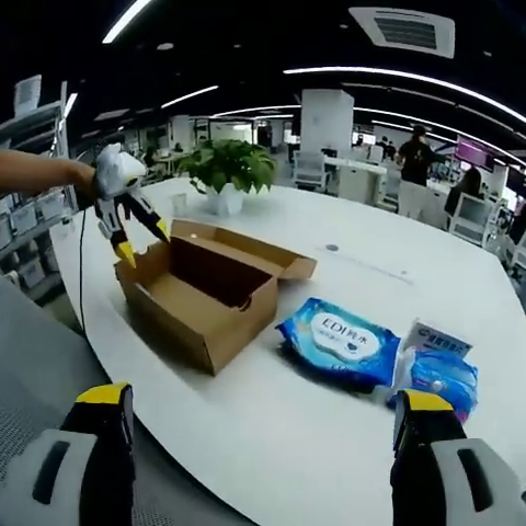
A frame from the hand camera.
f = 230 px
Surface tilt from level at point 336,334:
1 degree
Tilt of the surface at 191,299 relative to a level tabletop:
1 degree
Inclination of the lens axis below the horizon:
31 degrees
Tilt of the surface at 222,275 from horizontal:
83 degrees
